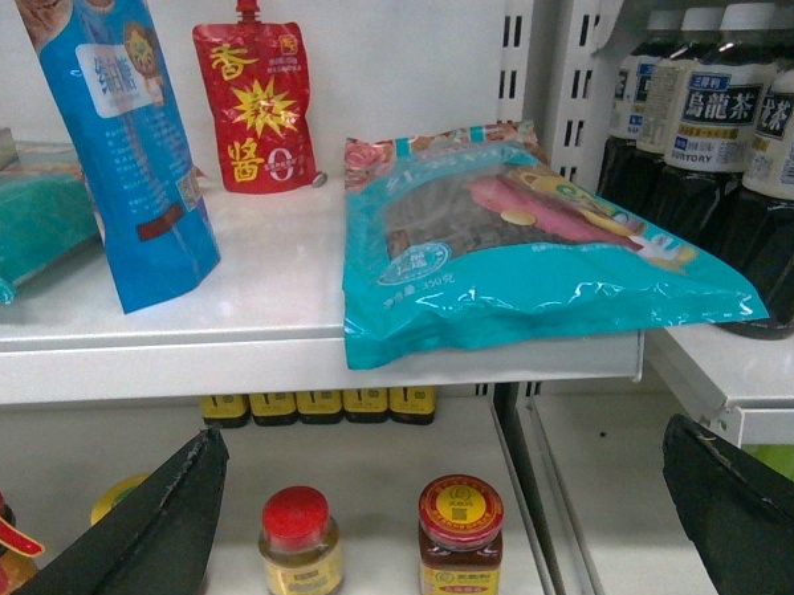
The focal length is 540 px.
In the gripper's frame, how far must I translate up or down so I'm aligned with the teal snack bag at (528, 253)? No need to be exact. Down: 4 centimeters
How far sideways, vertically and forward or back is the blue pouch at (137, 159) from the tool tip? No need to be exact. Left: 14 centimeters / up: 0 centimeters / forward: 22 centimeters
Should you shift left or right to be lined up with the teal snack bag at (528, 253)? Right
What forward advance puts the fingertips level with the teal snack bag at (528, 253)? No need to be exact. 18 centimeters
